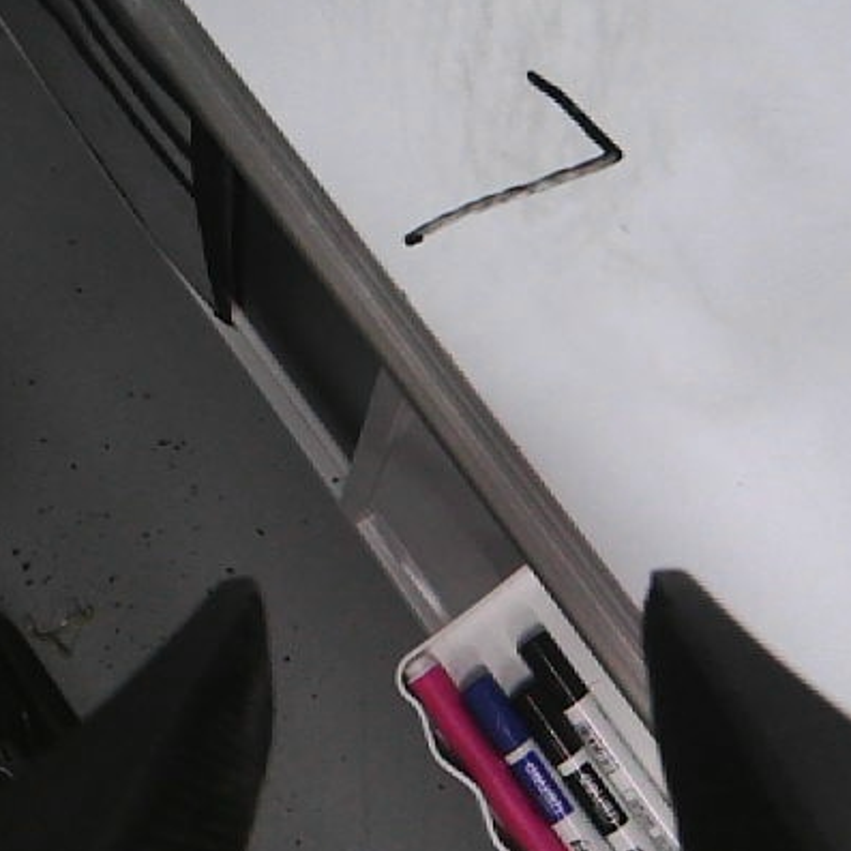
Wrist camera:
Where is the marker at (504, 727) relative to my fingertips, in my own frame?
Approximately 19 mm to the right, 223 mm down and 256 mm forward.

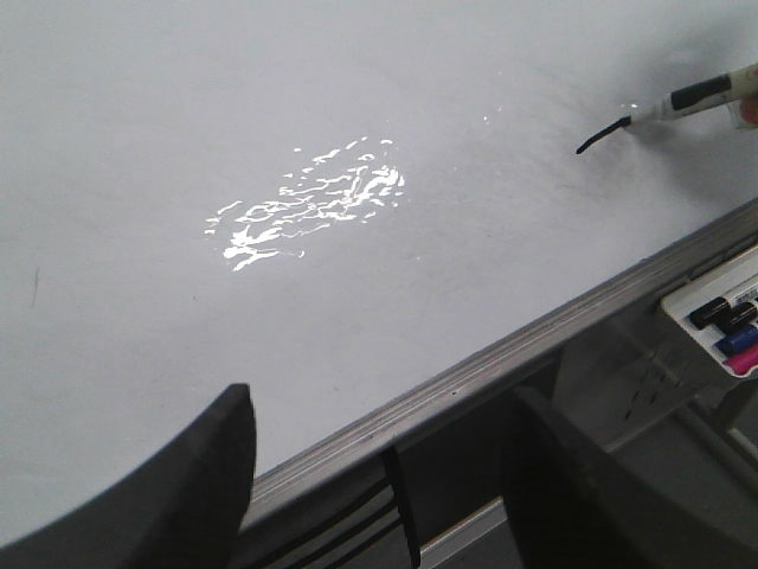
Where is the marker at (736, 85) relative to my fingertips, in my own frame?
Approximately 180 mm to the right, 51 mm up and 204 mm forward.

